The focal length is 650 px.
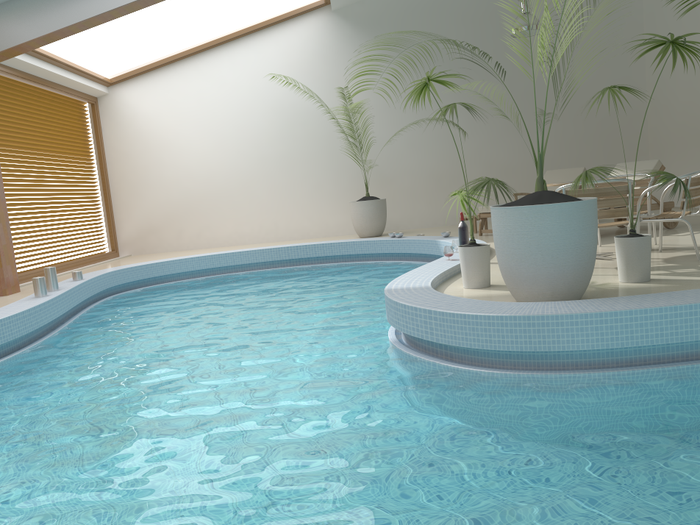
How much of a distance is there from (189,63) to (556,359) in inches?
411

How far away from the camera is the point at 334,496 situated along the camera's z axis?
235cm

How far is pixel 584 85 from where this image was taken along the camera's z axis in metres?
12.1

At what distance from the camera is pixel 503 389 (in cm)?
336

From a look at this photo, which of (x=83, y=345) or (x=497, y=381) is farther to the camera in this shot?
(x=83, y=345)

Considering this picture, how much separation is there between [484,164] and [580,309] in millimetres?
9140

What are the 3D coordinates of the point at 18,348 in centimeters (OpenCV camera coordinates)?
(-288, 75, 570)

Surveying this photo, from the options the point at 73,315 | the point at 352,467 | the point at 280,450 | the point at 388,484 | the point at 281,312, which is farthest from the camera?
the point at 73,315

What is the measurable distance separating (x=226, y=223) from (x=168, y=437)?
962 centimetres

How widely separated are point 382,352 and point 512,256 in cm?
107

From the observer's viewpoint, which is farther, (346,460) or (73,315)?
(73,315)

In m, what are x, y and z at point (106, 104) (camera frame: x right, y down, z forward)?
(-4.55, -2.97, 12.31)

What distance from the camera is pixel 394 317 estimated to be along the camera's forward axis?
14.5 ft

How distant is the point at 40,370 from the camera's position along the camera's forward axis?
4797mm

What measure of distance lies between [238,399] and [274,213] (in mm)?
9056

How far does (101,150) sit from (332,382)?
10.0 m

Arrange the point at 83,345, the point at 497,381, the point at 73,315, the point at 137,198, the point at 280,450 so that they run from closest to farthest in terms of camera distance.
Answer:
the point at 280,450
the point at 497,381
the point at 83,345
the point at 73,315
the point at 137,198

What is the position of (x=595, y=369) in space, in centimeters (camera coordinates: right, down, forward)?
(133, 58, 351)

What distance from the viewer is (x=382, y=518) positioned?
216 cm

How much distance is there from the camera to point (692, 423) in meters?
2.68

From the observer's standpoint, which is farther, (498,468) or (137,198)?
(137,198)

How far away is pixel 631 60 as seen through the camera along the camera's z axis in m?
12.1

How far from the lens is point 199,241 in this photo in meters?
12.6
